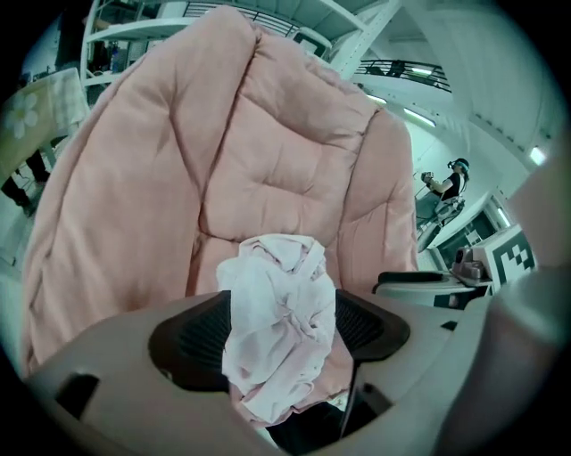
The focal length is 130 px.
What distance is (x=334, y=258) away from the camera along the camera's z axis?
0.362m

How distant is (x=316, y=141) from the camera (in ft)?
0.990

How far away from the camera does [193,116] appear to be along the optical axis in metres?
0.140

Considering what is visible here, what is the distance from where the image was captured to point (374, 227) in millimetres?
302

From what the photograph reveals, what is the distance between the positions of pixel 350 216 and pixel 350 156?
168 mm

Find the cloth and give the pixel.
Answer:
[271, 295]

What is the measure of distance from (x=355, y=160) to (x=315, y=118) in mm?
166

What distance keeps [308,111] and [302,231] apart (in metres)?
0.281

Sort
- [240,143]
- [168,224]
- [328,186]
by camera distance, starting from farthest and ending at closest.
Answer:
1. [328,186]
2. [240,143]
3. [168,224]

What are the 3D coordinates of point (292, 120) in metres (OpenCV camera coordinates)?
(0.015, -0.234, 0.255)

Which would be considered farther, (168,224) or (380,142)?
(380,142)

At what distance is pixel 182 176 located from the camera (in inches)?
6.47

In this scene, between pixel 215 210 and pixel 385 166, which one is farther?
pixel 385 166

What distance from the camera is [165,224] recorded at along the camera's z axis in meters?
0.131

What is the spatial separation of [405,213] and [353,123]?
10.38 inches

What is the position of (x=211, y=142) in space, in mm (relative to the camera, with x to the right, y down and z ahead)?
(-127, -144, 196)

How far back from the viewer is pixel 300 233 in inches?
13.25

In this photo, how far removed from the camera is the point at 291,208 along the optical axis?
0.328 m
